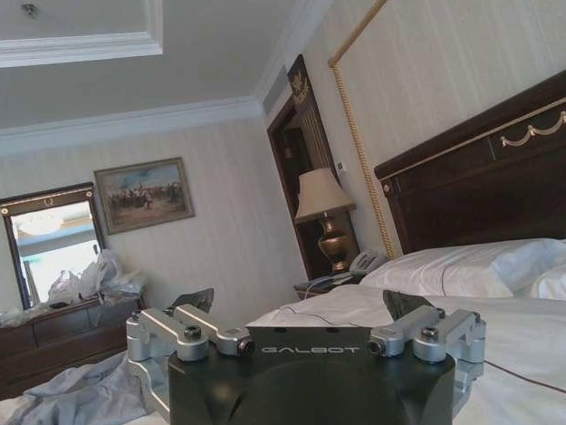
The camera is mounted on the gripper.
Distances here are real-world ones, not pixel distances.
Going straight from the spot at pixel column 416, row 217 to the spot at pixel column 456, row 43 covers 85 centimetres.
The spot at pixel column 148, row 270 sits 321 centimetres from the camera.
Between the spot at pixel column 366, row 129 and the spot at pixel column 183, row 268, the object deeper in the scene is the spot at pixel column 183, row 268.
The estimated depth of the spot at pixel column 393, row 189 from the camera is 198 centimetres.
The depth of the spot at pixel column 456, row 43 is 147 centimetres.
The camera sees the spot at pixel column 416, row 217 at a depth of 189 centimetres.
